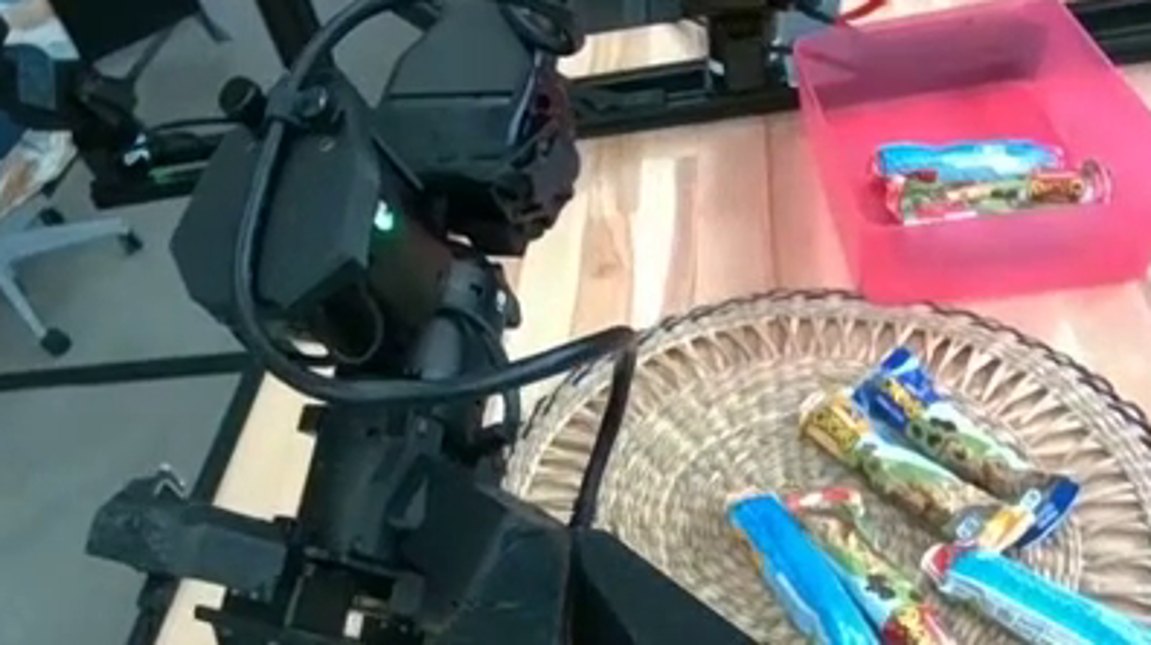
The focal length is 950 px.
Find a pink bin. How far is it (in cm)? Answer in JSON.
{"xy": [992, 71], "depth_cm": 71.9}
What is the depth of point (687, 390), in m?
0.590
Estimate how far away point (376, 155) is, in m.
0.281
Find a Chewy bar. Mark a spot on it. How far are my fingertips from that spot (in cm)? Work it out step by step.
Where the fingertips would meet: pixel (581, 577), depth ~ 10.9 cm
Chewy bar: pixel (899, 396), depth ~ 52.0 cm
Forward = object depth - fingertip depth = 52.0 - 10.9 = 41.1 cm
Right of the fingertips ~ 21.5 cm
Down from the fingertips ~ -2.9 cm
Total distance = sqrt(forward**2 + right**2 + down**2) = sqrt(41.1**2 + 21.5**2 + (-2.9)**2) = 46.5 cm
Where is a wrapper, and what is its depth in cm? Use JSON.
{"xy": [1073, 629], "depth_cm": 41.0}
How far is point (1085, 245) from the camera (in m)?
0.552
